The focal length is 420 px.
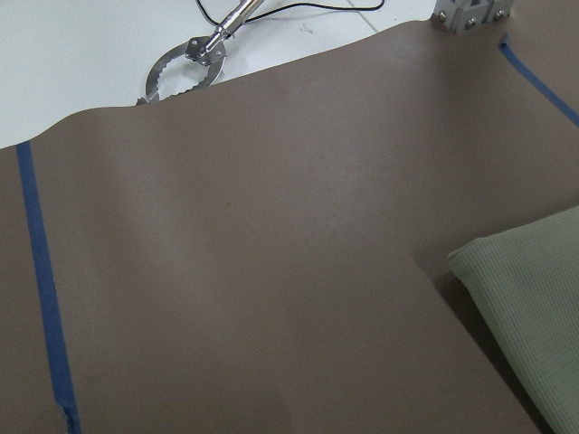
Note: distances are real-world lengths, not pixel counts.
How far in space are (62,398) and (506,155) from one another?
324 millimetres

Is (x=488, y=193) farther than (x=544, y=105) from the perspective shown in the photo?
No

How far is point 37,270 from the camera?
0.852 ft

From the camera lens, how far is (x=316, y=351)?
234 mm

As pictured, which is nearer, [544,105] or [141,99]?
[544,105]

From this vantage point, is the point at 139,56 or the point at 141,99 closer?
the point at 141,99

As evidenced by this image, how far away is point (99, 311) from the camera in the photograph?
0.246 m

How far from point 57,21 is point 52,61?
88mm

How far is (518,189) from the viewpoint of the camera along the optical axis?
0.962 feet

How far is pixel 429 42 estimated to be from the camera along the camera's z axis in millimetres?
378

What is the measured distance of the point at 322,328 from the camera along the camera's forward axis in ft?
0.789

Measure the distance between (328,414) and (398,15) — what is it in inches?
21.38

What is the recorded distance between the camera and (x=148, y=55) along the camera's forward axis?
21.01 inches

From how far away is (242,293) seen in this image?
0.252 meters

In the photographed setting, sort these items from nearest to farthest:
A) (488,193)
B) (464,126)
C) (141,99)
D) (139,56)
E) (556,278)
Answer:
1. (556,278)
2. (488,193)
3. (464,126)
4. (141,99)
5. (139,56)

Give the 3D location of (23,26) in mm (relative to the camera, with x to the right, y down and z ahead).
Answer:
(-360, -260, 564)

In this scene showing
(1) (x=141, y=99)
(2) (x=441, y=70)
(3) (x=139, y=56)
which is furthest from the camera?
(3) (x=139, y=56)

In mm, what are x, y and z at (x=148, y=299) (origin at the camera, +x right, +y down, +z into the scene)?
(-84, 48, 250)

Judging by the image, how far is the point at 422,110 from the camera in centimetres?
33.3

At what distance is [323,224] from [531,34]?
0.939 feet

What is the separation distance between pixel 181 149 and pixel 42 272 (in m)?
0.123

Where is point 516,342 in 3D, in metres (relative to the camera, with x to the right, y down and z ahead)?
(0.127, 0.069, 0.236)

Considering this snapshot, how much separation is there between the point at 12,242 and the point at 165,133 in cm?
12.7
